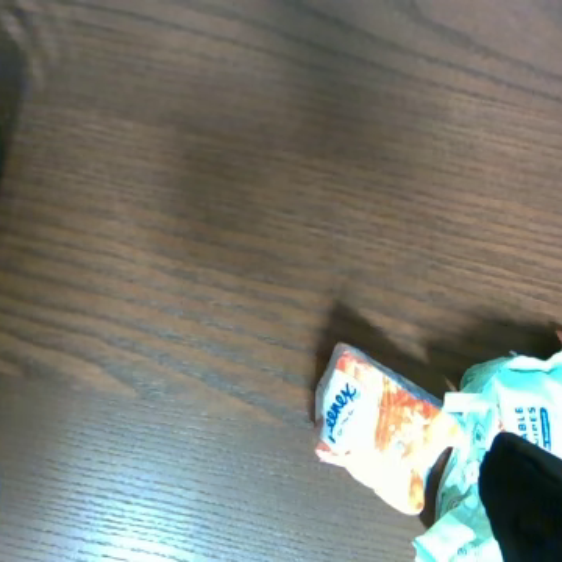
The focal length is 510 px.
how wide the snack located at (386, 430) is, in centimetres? Around 5.7 centimetres across.
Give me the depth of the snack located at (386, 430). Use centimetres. Around 21.5 centimetres.
